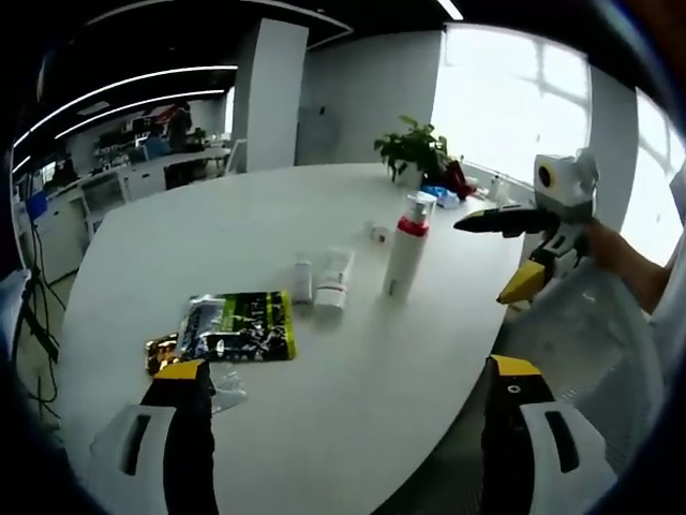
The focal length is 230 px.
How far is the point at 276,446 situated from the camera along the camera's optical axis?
14.8 centimetres

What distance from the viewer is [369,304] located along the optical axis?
336mm

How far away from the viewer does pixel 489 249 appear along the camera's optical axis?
55.8 cm

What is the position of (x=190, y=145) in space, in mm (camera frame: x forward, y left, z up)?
(2158, 2046, 1456)

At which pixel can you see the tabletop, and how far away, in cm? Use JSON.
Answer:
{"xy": [354, 385], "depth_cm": 22.0}

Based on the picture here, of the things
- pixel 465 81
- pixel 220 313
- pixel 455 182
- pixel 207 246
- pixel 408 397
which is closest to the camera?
pixel 408 397

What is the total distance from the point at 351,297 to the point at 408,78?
9.362 ft

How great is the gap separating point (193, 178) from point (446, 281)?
11.529ft

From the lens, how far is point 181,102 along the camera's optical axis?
3200mm

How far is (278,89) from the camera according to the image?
217.8 centimetres

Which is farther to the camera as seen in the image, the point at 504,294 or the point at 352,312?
the point at 352,312

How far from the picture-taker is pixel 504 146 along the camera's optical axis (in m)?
1.703

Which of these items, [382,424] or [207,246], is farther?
[207,246]

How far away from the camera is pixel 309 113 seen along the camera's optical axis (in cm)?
310.0

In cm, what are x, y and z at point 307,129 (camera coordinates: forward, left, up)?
(322.8, 65.9, 207.7)

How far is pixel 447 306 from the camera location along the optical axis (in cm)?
34.6

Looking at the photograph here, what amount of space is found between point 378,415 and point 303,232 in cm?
41.2

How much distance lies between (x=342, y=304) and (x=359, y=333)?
0.045 meters
